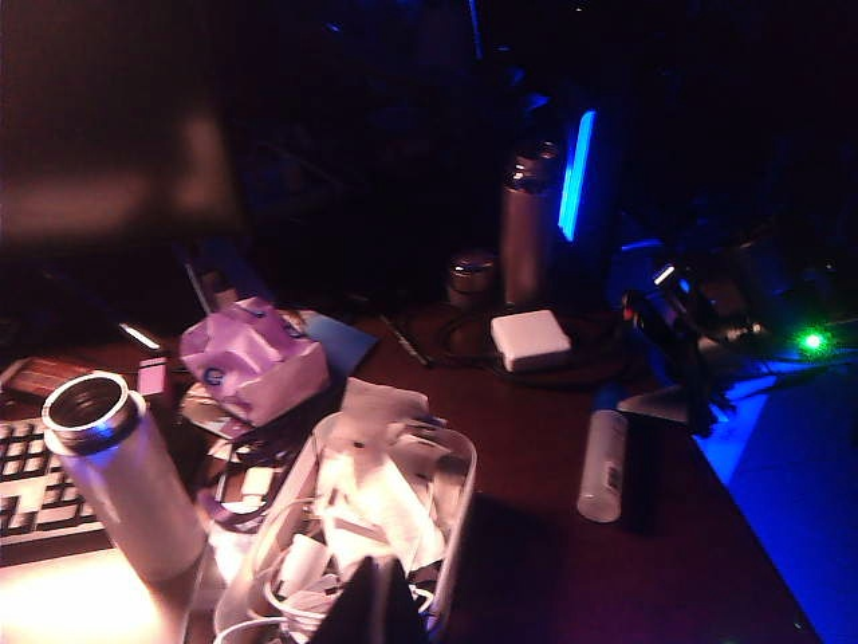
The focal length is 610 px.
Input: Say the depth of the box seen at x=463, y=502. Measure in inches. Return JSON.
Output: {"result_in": 19.9}
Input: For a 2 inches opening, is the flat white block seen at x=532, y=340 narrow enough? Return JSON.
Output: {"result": false}
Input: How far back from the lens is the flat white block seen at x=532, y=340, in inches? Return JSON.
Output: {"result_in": 28.9}
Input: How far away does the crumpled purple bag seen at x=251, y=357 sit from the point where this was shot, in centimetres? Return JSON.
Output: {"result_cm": 63.3}
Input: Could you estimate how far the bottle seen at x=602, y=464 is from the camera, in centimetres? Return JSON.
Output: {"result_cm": 58.3}
